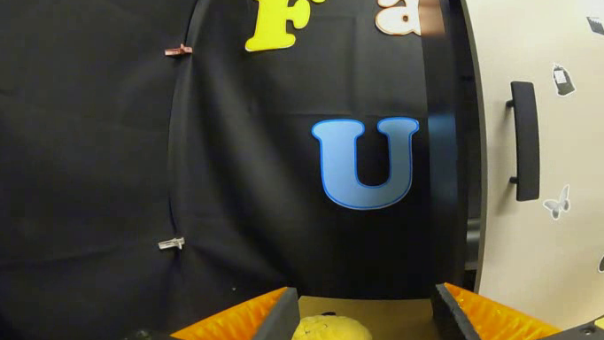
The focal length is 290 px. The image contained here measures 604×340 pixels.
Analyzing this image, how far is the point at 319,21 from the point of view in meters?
0.861

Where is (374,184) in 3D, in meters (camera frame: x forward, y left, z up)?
(0.806, -0.210, -0.050)

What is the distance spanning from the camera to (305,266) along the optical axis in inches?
34.11

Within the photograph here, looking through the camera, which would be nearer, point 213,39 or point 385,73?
point 385,73

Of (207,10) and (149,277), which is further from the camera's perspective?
(207,10)

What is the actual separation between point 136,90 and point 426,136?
90.7 centimetres

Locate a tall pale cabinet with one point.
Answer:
(551, 127)

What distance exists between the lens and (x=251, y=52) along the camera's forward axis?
0.894 m

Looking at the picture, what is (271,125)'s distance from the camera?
0.872 metres

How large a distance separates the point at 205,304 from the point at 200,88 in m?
0.861

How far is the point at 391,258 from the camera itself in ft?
2.648

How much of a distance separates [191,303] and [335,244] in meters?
0.584

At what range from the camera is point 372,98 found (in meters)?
0.815

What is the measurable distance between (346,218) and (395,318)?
377 mm

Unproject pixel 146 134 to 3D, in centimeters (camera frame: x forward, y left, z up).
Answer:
(79.2, 49.8, 11.7)

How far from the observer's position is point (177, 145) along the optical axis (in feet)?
2.918

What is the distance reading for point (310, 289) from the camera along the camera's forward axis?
0.871 meters
